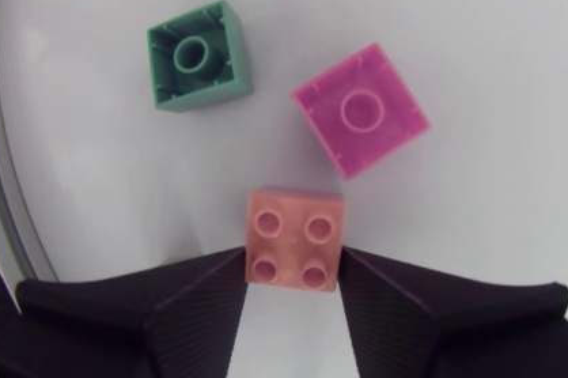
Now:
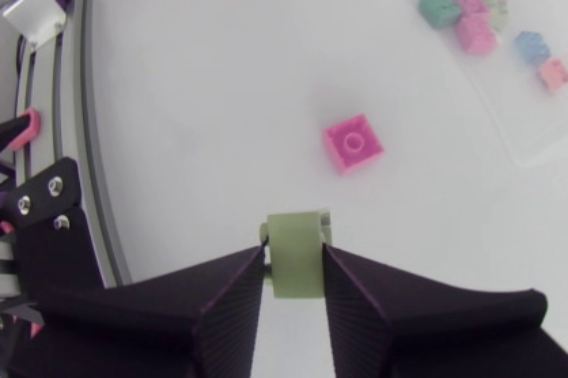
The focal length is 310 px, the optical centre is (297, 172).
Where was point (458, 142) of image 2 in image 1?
[554, 84]
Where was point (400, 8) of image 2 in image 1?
out of view
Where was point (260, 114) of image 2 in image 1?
hidden
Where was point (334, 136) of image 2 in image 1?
[323, 99]
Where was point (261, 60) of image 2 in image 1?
out of view
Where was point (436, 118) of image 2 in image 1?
[518, 39]
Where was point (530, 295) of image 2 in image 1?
on the gripper
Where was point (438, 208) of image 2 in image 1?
[520, 213]
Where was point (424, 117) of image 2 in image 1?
[498, 37]
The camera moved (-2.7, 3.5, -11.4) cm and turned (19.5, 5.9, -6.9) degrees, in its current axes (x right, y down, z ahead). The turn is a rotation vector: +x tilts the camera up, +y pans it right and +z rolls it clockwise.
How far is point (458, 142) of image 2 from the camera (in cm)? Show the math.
Same point in image 1: (554, 84)
Lens distortion: too large to triangulate
Depth by eye ≈ 22.7 cm
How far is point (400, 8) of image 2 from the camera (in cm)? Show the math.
Same point in image 1: out of view, so can't triangulate
Depth by eye ≈ 26.6 cm
